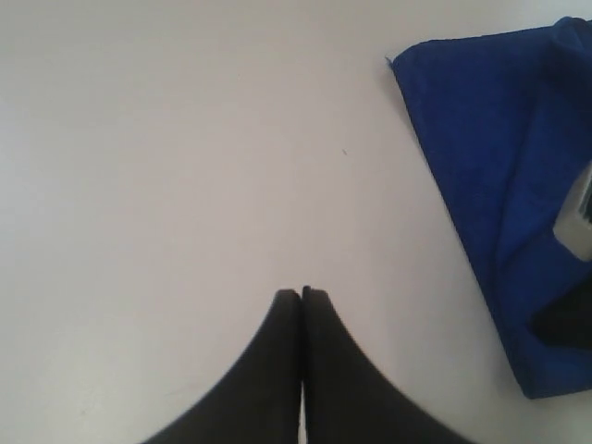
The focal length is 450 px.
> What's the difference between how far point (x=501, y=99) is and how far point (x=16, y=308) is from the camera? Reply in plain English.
It's 3.8 in farther away.
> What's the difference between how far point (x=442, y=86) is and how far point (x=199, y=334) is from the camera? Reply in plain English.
It's 4.3 in farther away.
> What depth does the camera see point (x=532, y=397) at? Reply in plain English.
Depth: 12.8 in.
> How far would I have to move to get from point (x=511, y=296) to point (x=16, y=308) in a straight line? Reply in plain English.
Estimated: 14.7 in.
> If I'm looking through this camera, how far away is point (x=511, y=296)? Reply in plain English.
Around 14.0 in.
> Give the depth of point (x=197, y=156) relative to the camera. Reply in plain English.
Depth: 16.0 in.
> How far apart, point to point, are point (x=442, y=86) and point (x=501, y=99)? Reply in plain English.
roughly 2.2 in
